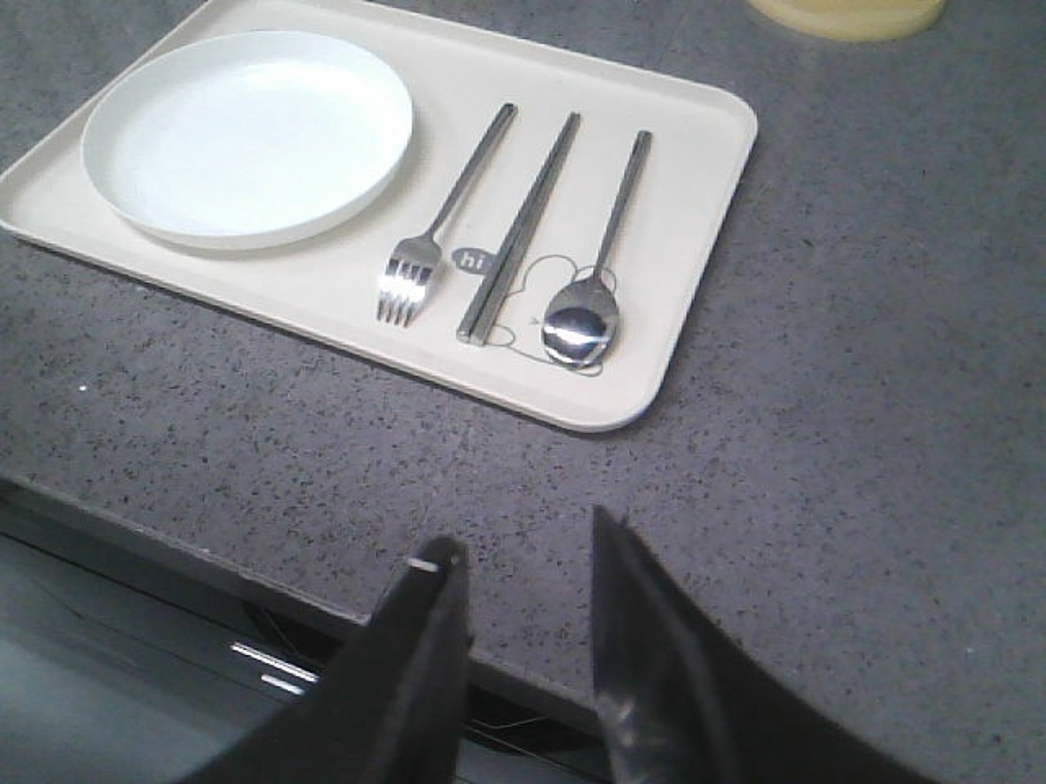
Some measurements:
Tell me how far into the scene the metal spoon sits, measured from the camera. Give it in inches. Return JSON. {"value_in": 15.6}
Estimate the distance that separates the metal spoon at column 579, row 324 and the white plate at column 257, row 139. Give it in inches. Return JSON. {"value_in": 9.2}
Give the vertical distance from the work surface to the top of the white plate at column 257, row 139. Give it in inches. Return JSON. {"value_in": 0.9}
